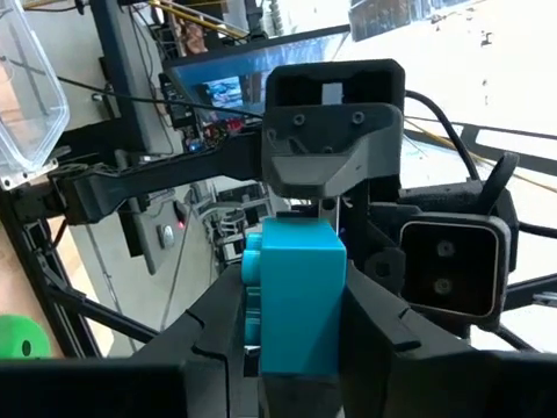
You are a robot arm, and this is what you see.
**Were the wrist camera rolled upside down about its lens axis, would the green die at (7,337) show up to the right or left of the blue block at (302,261)?**
right

**Suppose the gripper picks items starting from the bottom of the frame and working up. Which of the blue block at (302,261) or the green die at (7,337) does it pick first?**
the green die

**Suppose the blue block at (302,261) was accidentally set down in the green die at (7,337)'s spot. To return it, should it go right or left in this view?**
right

